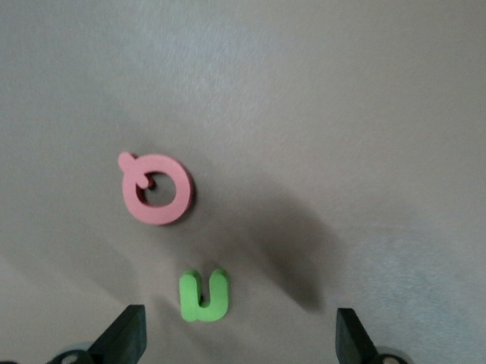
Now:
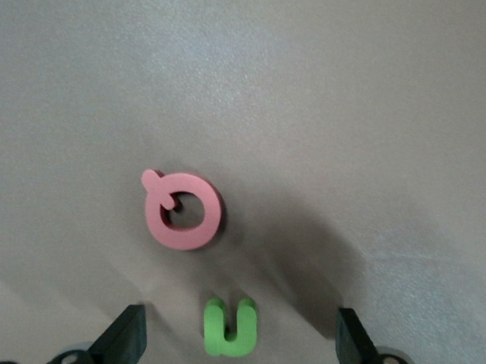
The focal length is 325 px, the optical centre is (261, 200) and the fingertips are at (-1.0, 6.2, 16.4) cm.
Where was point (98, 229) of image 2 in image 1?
[81, 209]
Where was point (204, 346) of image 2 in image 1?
[181, 312]
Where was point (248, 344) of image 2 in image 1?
[220, 309]
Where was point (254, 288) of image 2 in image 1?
[225, 258]
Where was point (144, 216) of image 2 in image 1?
[122, 195]
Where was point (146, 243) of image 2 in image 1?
[125, 220]
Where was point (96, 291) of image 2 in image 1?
[83, 266]
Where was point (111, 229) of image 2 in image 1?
[93, 209]
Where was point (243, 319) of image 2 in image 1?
[215, 287]
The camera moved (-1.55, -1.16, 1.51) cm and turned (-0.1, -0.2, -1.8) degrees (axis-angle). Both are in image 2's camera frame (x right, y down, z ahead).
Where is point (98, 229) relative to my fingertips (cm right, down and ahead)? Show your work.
Same point in image 1: (81, 209)
Lens distortion: small
With the camera's turn undone = (81, 209) rotated by (0.1, 0.2, 1.8) degrees = (82, 203)
Parallax in y = 203 - 229 = -26 px
Pixels from centre = 203 - 200 = 3 px
Depth = (focal length * move down - pixels from centre * move ahead) / parallax = (325 * (-1.16) - 3 * 1.51) / (-26) = (-377 - 4.53) / (-26) = -381.53 / (-26) = 14.7 cm
Right of the camera = (x - centre x) * depth / focal length = (98 - 261) * 14.7 / 325 = -7.4 cm
Down from the camera = (y - centre y) * depth / focal length = (229 - 200) * 14.7 / 325 = 1.3 cm
Offset = (right, down, depth) - fingertips = (-7.4, 1.3, 14.7) - (-1.0, 6.2, 16.4) = (-6.4, -4.9, -1.7) cm
Is that point where the fingertips would close? no
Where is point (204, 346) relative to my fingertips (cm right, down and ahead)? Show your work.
Same point in image 1: (181, 312)
Lens distortion: small
With the camera's turn undone = (181, 312) rotated by (0.1, 0.2, 1.8) degrees = (179, 309)
Parallax in y = 309 - 346 = -37 px
Pixels from centre = 309 - 200 = 109 px
Depth = (focal length * move down - pixels from centre * move ahead) / parallax = (325 * (-1.16) - 109 * 1.51) / (-37) = (-377 - 164.59) / (-37) = -541.59 / (-37) = 14.6 cm
Right of the camera = (x - centre x) * depth / focal length = (204 - 261) * 14.6 / 325 = -2.6 cm
Down from the camera = (y - centre y) * depth / focal length = (346 - 200) * 14.6 / 325 = 6.6 cm
Offset = (right, down, depth) - fingertips = (-2.6, 6.6, 14.6) - (-1.0, 6.2, 16.4) = (-1.6, 0.4, -1.8) cm
Is that point where the fingertips would close? yes
